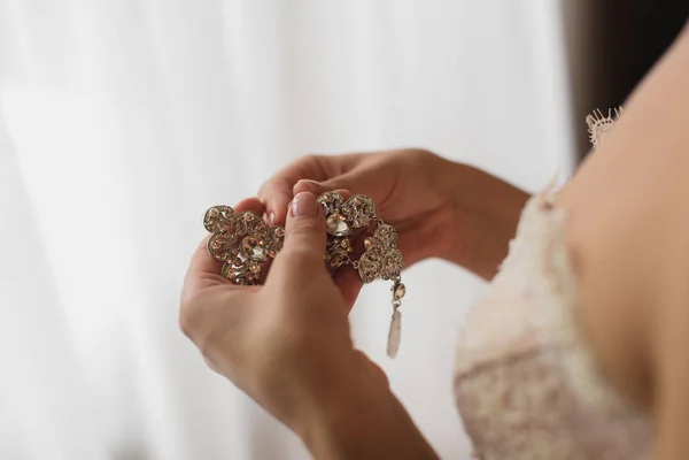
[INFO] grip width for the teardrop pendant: 0.6 centimeters
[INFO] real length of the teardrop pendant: 2.2 centimeters
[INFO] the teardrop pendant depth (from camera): 42.4 centimeters
